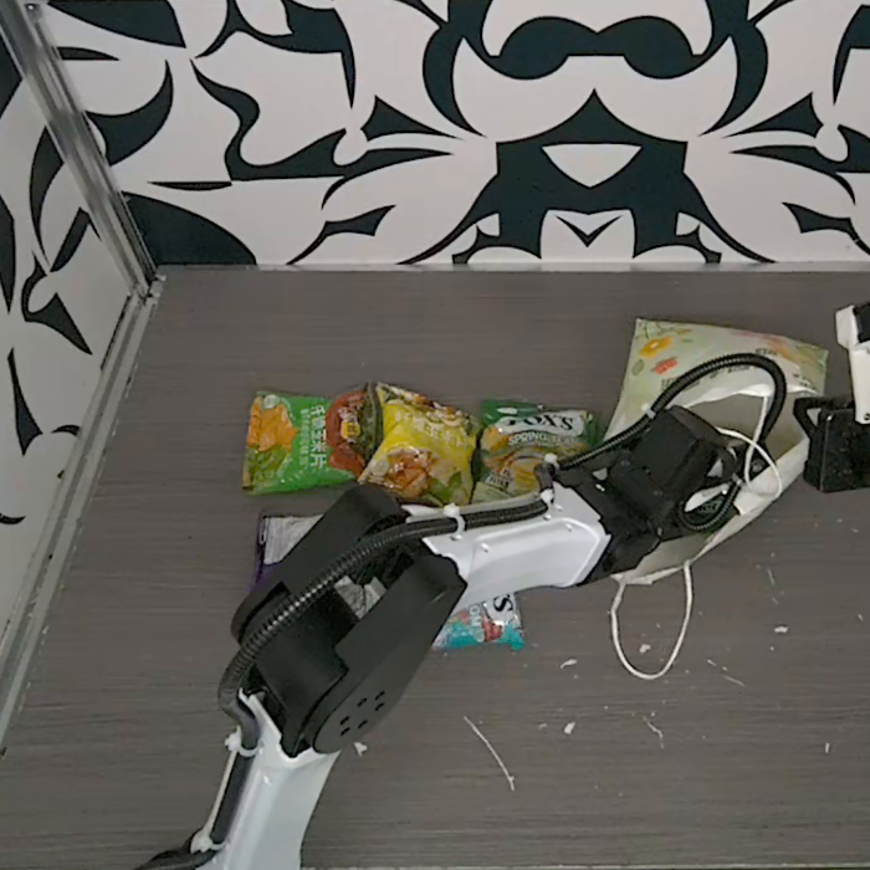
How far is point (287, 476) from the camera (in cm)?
100.9
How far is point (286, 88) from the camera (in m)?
1.076
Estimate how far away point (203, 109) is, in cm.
109.5
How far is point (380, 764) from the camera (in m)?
0.850
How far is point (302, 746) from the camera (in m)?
0.525
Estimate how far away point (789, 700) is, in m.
0.878
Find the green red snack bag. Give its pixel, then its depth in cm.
(295, 443), 102.1 cm
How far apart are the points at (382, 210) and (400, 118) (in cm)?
14.6
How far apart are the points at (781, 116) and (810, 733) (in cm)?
68.0
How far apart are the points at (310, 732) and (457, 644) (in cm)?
38.6
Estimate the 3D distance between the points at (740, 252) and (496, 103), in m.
0.395
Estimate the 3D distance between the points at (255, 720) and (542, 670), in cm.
40.7
